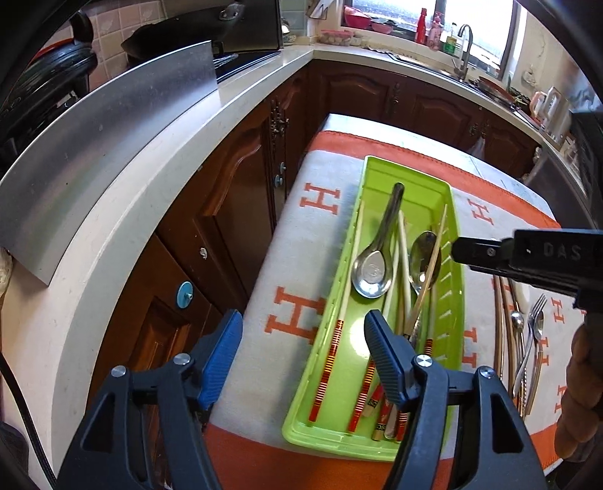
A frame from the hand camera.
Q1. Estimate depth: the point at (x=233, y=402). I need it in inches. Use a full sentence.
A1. The camera's distance to the point at (x=233, y=402) comes out to 6.2 inches.

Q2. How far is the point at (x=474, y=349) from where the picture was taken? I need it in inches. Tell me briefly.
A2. The point at (x=474, y=349) is at a depth of 7.0 inches.

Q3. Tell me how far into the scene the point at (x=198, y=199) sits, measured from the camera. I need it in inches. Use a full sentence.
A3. The camera is separated from the point at (x=198, y=199) by 10.6 inches.

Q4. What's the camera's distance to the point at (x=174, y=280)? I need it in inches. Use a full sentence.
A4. From where the picture was taken, the point at (x=174, y=280) is about 9.9 inches away.

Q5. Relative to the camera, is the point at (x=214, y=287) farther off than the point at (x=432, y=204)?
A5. yes

